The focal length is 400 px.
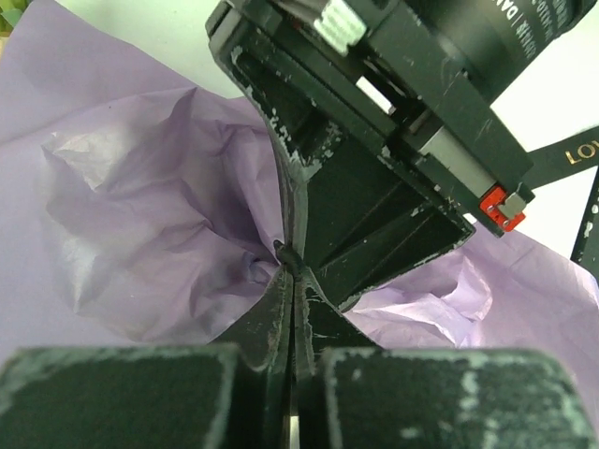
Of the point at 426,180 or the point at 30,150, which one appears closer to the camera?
the point at 426,180

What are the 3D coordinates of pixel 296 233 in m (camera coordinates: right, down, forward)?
(-0.001, 0.003, 0.136)

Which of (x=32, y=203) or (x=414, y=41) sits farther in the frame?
(x=32, y=203)

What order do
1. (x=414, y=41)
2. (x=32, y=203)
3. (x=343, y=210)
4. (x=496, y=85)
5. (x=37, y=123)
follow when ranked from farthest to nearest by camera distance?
(x=37, y=123) → (x=32, y=203) → (x=343, y=210) → (x=496, y=85) → (x=414, y=41)

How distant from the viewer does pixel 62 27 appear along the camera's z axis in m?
0.209

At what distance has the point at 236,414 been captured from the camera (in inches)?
1.49

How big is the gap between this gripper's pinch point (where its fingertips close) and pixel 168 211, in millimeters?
79

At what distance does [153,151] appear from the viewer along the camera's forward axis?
195 millimetres

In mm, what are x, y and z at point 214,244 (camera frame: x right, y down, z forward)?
(-42, 10, 198)

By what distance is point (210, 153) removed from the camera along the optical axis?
0.222m

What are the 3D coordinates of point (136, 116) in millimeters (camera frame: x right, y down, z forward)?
(-76, -50, 186)

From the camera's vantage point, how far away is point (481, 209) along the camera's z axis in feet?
0.383

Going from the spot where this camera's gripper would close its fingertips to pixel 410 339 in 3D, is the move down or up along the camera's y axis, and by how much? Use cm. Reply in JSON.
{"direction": "down", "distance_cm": 3.9}

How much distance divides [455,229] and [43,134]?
167 millimetres

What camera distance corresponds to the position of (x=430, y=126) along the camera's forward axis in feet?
0.335

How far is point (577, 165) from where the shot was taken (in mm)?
269

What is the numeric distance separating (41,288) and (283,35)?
0.134 m

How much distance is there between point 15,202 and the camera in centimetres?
15.5

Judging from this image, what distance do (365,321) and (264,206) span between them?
7.9cm

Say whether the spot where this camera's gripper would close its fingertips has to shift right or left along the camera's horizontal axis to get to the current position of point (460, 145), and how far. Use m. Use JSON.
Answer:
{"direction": "right", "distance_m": 0.044}

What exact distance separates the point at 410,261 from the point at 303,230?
0.146 feet

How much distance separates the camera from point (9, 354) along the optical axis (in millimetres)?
162

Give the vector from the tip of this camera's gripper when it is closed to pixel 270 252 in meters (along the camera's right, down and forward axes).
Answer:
(-0.014, -0.003, 0.071)

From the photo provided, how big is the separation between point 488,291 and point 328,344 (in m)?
0.180

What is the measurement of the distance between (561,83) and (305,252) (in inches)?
9.78

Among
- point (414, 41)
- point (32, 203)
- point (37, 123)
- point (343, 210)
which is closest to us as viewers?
point (414, 41)

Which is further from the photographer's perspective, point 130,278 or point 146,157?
point 146,157
